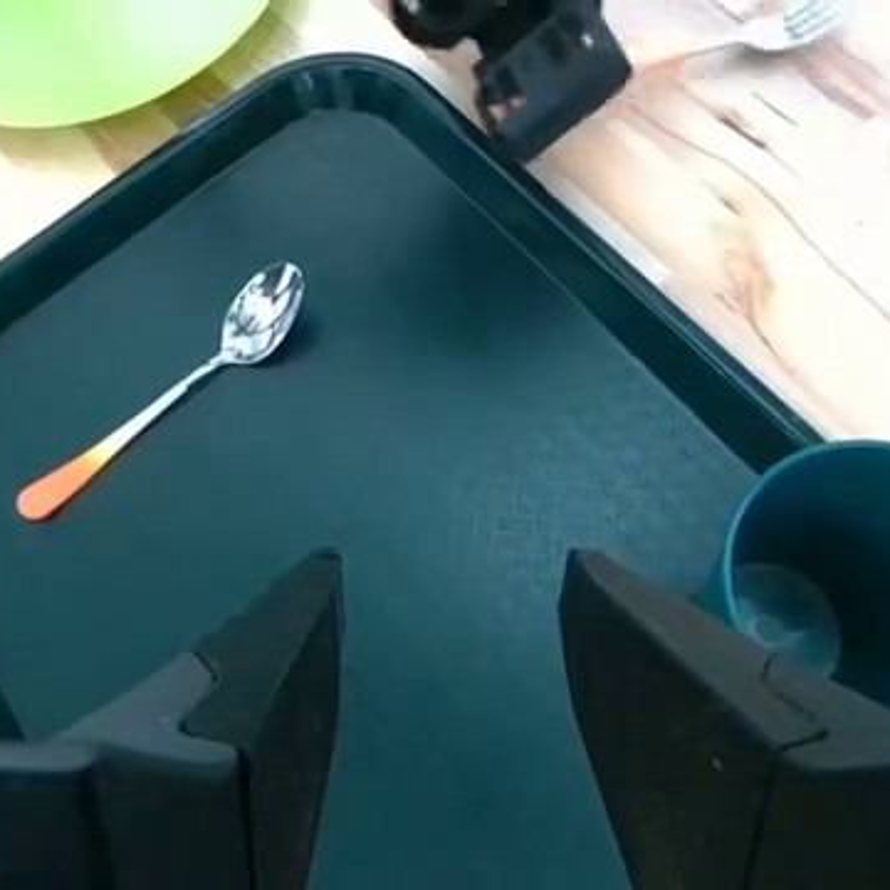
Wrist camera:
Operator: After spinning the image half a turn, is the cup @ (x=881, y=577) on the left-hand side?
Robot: Yes.
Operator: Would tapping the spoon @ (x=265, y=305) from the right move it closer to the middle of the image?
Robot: No.
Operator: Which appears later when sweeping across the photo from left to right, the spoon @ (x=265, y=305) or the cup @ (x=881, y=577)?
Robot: The cup.
